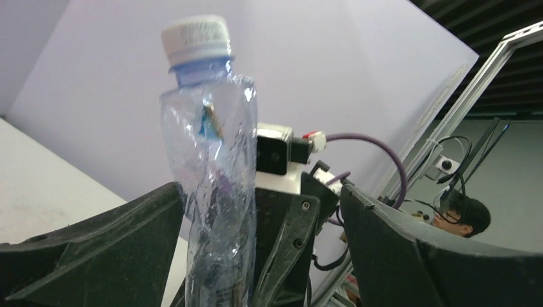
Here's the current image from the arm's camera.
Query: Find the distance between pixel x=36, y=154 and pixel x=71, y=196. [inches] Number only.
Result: 6.7
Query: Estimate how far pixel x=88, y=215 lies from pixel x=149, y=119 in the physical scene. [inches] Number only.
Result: 11.8
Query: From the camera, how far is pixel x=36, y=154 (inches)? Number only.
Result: 27.0
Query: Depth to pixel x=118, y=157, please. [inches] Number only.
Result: 31.3
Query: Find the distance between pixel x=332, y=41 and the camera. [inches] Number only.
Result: 30.8
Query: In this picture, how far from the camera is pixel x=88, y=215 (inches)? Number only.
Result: 23.9
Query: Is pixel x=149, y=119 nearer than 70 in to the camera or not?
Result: yes
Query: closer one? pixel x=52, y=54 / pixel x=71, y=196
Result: pixel x=71, y=196
